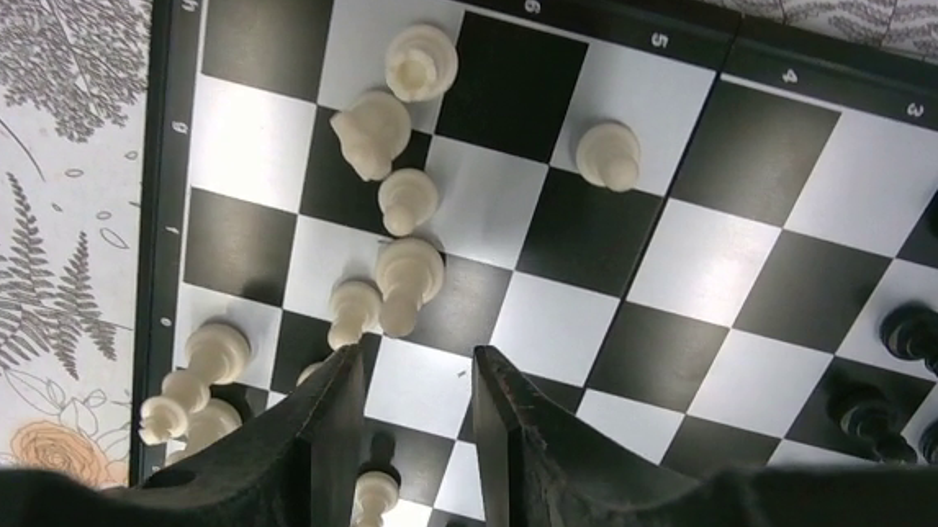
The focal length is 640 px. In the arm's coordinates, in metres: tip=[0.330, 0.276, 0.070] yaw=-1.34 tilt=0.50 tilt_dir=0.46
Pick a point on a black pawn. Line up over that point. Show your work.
Black pawn: pixel (863, 413)
Where the gripper would land: (427, 311)
Error right in the picture ≈ 0.126 m
Error up in the picture ≈ -0.032 m
Picture right, in the arm's axes = (cos(yaw), sin(yaw)) = (cos(-1.34), sin(-1.34)) = (0.229, -0.973)
Picture up, in the arm's axes = (-sin(yaw), cos(yaw)) = (0.973, 0.229)
Move = error right × picture right + error up × picture up = 0.126 × (0.229, -0.973) + (-0.032) × (0.973, 0.229) = (-0.002, -0.130) m
New position = tip + move = (0.330, 0.276) + (-0.002, -0.130) = (0.328, 0.146) m
Length of the move = √((-0.002)² + (-0.130)²) = 0.130 m
Lined up to begin with (within 0.02 m)? 0.130 ≥ 0.02, so no
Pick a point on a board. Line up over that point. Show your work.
Board: pixel (693, 310)
Where the gripper would land: (427, 311)
Error right in the picture ≈ 0.074 m
Error up in the picture ≈ -0.002 m
Picture right, in the arm's axes = (cos(yaw), sin(yaw)) = (cos(-1.34), sin(-1.34)) = (0.229, -0.973)
Picture up, in the arm's axes = (-sin(yaw), cos(yaw)) = (0.973, 0.229)
Move = error right × picture right + error up × picture up = 0.074 × (0.229, -0.973) + (-0.002) × (0.973, 0.229) = (0.015, -0.072) m
New position = tip + move = (0.330, 0.276) + (0.015, -0.072) = (0.345, 0.204) m
Length of the move = √(0.015² + (-0.072)²) = 0.074 m
Lined up to begin with (within 0.02 m)? 0.074 ≥ 0.02, so no
